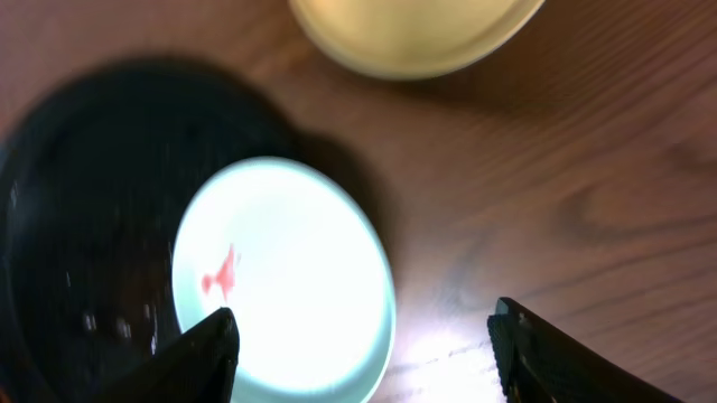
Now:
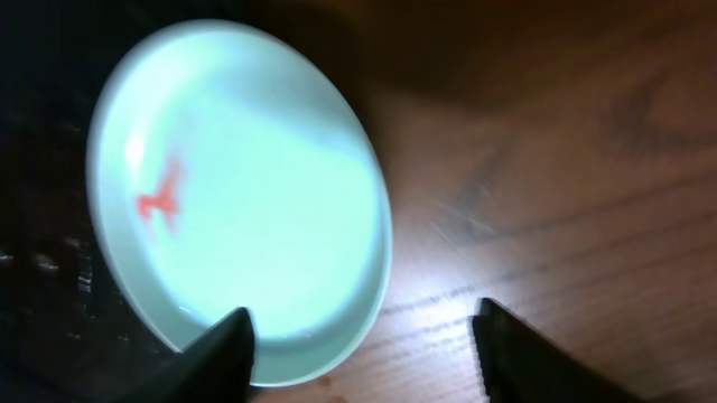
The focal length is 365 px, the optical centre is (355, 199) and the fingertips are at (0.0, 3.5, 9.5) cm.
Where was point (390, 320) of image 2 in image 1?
[400, 377]
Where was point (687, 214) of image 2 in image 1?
[626, 289]
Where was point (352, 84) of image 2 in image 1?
[365, 196]
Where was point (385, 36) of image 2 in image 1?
[389, 162]
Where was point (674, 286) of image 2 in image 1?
[627, 347]
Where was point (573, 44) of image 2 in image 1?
[526, 164]
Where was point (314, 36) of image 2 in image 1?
[337, 163]
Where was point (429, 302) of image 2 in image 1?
[431, 362]
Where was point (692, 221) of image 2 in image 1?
[631, 294]
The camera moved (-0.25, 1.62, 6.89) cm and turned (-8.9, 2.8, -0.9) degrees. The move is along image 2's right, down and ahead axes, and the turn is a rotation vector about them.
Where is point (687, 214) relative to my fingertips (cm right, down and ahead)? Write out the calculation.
Match in image 1: (626, 289)
Lens distortion: small
Without the rotation = (626, 289) rotated by (8.9, -2.8, 0.9) degrees = (592, 232)
Parallax in x = 592 - 687 = -95 px
Pixels from centre = 592 - 355 = 237 px
Depth = (focal length * move right - pixels from centre * move ahead) / parallax = (365 * (-0.25) - 237 * 6.89) / (-95) = (-91.25 - 1632.93) / (-95) = -1724.18 / (-95) = 18.1 cm
Right of the camera ≈ 16.7 cm
Down from the camera ≈ 0.7 cm
From the fingertips = (right, down, depth) - fingertips = (16.7, 0.7, 18.1) - (0.0, 3.5, 9.5) = (16.7, -2.8, 8.6) cm
Between the fingers? no
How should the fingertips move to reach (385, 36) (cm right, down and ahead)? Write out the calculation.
Match in image 1: (389, 162)
Lens distortion: small
Without the rotation = (389, 162) rotated by (8.9, -2.8, 0.9) degrees = (373, 104)
Parallax in y = 104 - 36 = 68 px
Pixels from centre = 104 - 199 = -95 px
Depth = (focal length * move down - pixels from centre * move ahead) / parallax = (365 * 1.62 - (-95) * 6.89) / 68 = (591.3 - (-654.55)) / 68 = 1245.85 / 68 = 18.3 cm
Right of the camera = (x - centre x) * depth / focal length = (385 - 355) * 18.3 / 365 = 1.5 cm
Down from the camera = (y - centre y) * depth / focal length = (36 - 199) * 18.3 / 365 = -8.2 cm
From the fingertips = (right, down, depth) - fingertips = (1.5, -8.2, 18.3) - (0.0, 3.5, 9.5) = (1.5, -11.7, 8.8) cm
Between the fingers? no
